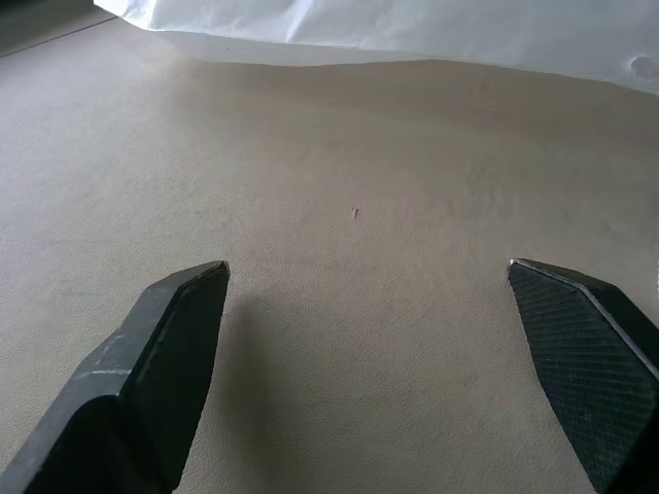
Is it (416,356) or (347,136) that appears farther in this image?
(347,136)

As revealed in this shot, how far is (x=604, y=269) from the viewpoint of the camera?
0.354ft

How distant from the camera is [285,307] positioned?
4.17 inches

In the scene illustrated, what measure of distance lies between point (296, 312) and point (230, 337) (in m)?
0.017

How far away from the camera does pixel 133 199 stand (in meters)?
0.139

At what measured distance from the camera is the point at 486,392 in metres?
0.089

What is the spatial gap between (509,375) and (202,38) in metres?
0.151

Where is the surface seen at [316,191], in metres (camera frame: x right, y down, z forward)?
(-0.004, -0.018, 0.132)

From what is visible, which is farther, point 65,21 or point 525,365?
point 65,21

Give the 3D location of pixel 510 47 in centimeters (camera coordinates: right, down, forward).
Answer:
(5.5, -6.1, 12.3)

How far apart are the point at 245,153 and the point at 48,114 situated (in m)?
0.103

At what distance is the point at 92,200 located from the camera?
0.461 ft

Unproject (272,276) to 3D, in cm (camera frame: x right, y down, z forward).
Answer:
(-1.6, 0.8, 11.3)

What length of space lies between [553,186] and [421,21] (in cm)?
6.9

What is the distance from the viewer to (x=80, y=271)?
0.120 metres

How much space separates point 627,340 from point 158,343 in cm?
7.2

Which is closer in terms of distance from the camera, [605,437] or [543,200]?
[605,437]

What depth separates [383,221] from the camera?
0.122 meters

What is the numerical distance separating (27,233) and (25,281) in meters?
0.022

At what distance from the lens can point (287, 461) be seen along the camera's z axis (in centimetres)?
8.3

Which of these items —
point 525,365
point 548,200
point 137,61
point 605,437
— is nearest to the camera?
point 605,437

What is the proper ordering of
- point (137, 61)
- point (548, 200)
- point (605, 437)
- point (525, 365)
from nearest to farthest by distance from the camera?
point (605, 437), point (525, 365), point (548, 200), point (137, 61)

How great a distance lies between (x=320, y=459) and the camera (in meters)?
0.083
